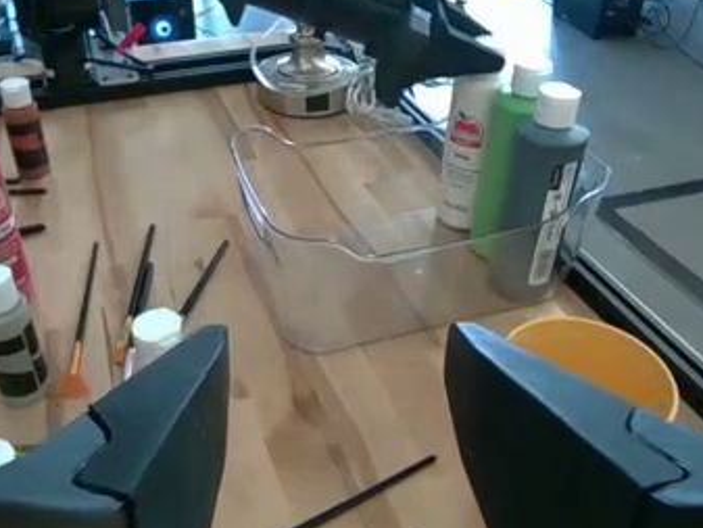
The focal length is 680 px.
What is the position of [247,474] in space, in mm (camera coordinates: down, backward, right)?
(125, -403, -63)

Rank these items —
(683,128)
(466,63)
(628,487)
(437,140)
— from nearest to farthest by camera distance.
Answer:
(628,487), (466,63), (437,140), (683,128)

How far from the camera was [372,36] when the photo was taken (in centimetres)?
49.9

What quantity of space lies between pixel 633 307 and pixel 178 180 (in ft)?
1.40

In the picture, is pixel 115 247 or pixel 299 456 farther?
pixel 115 247

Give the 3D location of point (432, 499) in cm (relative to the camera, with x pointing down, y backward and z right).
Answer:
(13.5, -39.9, 4.5)

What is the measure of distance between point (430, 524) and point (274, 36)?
2.388 feet

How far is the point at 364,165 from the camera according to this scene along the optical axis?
706 millimetres

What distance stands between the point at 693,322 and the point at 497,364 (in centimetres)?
192.4

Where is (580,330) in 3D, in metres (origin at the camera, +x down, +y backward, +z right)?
(0.034, -0.367, 0.118)

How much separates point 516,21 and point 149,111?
330.3 centimetres

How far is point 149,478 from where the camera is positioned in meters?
0.06

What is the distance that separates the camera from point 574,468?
7.2cm

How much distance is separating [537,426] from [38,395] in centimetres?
43.0

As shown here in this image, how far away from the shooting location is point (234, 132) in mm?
760

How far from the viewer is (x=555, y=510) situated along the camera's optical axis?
77 mm

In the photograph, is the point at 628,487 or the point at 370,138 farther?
the point at 370,138

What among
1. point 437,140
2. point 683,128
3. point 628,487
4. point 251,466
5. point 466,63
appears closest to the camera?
point 628,487

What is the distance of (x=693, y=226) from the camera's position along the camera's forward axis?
216.9 cm

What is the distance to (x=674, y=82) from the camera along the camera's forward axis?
308.2 centimetres

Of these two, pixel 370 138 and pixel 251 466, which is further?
pixel 370 138

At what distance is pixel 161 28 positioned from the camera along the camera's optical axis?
249.1 cm

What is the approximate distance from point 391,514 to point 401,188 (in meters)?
0.36
